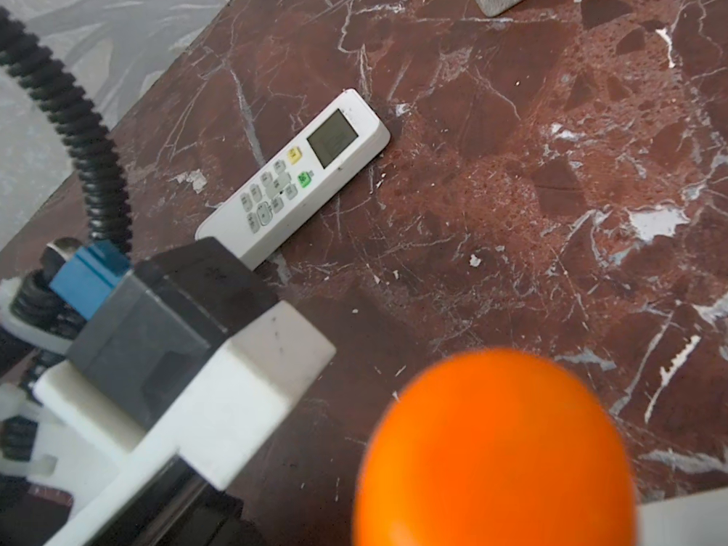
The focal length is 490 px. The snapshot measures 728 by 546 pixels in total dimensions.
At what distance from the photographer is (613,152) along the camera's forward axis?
19.3 centimetres

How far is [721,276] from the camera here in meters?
0.15

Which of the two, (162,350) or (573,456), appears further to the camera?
(162,350)

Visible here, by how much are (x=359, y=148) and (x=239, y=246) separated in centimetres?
8.6

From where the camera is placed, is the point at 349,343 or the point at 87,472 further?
the point at 349,343

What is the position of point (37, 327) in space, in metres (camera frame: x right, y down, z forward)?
(-0.076, 0.011, 0.142)

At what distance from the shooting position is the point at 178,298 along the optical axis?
117mm

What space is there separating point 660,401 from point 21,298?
17.8cm

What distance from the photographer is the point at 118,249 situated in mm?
147

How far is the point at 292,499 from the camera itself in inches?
8.78

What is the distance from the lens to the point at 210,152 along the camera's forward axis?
42.0 centimetres

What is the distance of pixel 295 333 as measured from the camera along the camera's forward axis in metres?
0.13

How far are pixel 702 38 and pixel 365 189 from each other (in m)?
0.19

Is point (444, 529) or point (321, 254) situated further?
point (321, 254)

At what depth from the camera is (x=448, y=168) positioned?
251 millimetres

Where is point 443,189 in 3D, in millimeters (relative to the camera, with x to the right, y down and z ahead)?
(41, -40, 247)

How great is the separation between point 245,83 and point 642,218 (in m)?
0.36

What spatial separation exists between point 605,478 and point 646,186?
0.16 meters

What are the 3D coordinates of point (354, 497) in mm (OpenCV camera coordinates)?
(-1, 79, 204)

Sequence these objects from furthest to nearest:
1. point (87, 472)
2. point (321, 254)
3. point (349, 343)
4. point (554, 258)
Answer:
point (321, 254) → point (349, 343) → point (554, 258) → point (87, 472)

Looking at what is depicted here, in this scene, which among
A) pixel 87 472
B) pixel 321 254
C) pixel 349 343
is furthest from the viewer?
pixel 321 254

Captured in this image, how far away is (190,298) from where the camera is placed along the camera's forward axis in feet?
0.39

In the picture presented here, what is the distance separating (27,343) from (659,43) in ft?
0.84
